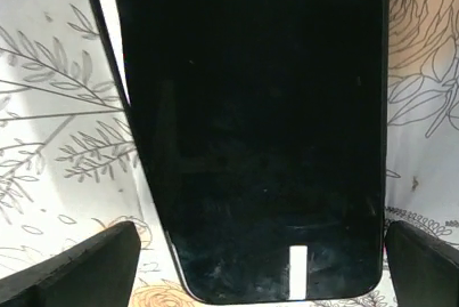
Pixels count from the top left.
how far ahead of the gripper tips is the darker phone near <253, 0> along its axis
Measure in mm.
It's 19mm.
